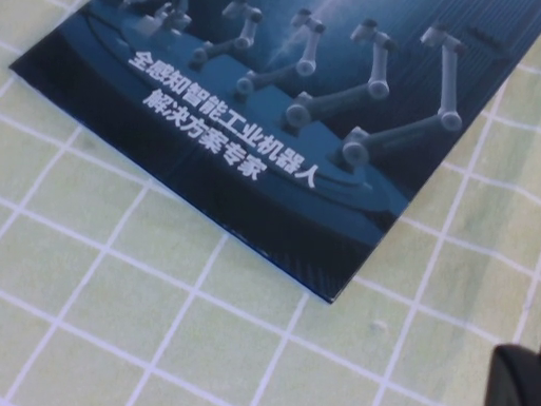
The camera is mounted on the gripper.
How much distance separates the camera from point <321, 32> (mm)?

365

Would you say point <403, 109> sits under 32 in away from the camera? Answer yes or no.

Yes

